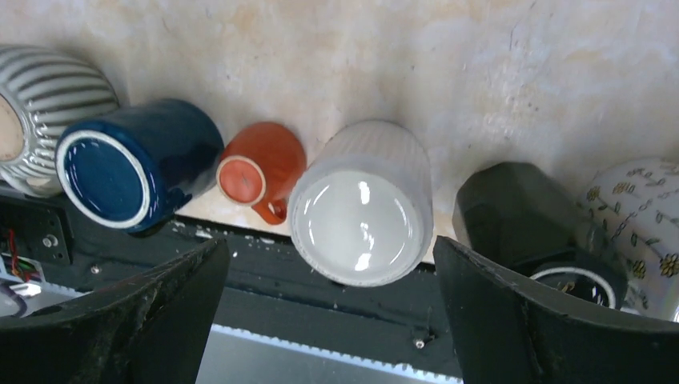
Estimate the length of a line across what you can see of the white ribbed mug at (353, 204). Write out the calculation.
Physical size ~ 8.0 cm
Opposite edges: (288, 208), (432, 200)
Size in pixels = sqrt((432 - 288)**2 + (208 - 200)**2) = 144 px
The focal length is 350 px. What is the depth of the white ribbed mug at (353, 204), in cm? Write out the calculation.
Depth = focal length * physical size / size in pixels = 350 * 8.0 / 144 = 19.4 cm
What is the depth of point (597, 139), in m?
0.241
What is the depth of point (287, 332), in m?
0.358
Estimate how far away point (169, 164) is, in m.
0.237
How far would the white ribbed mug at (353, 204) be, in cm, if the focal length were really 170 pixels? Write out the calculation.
Depth = focal length * physical size / size in pixels = 170 * 8.0 / 144 = 9.4 cm
